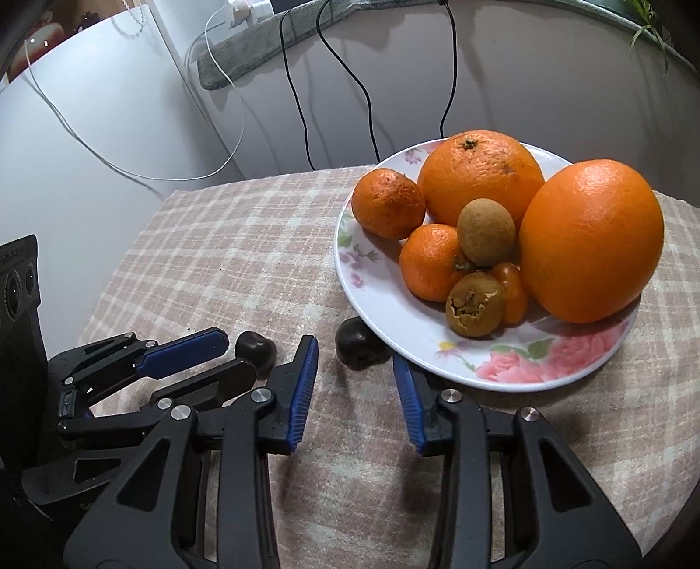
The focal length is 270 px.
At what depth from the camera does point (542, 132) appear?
28.3 cm

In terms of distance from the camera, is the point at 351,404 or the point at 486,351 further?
the point at 351,404

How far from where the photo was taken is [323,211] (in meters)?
0.21

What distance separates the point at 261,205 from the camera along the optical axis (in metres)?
0.24

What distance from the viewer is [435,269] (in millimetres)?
112

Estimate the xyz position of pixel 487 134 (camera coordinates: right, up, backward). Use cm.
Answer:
(7.1, 7.5, -11.5)

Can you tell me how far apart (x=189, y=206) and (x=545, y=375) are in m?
0.39

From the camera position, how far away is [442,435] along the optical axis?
0.211 feet

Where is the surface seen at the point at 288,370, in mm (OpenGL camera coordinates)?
(-24, -35, -93)

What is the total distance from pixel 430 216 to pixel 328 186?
12.7 cm

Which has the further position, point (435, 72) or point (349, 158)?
point (349, 158)

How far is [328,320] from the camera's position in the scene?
6.02 inches

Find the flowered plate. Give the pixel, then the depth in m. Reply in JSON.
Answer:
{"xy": [348, 245], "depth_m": 0.140}

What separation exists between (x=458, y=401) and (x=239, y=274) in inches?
6.96

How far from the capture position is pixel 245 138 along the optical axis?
1.475ft

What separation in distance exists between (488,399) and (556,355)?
3.8cm

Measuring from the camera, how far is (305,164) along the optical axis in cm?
47.5

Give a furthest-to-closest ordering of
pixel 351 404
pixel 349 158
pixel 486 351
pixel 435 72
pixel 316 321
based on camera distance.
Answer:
pixel 349 158 → pixel 435 72 → pixel 316 321 → pixel 351 404 → pixel 486 351
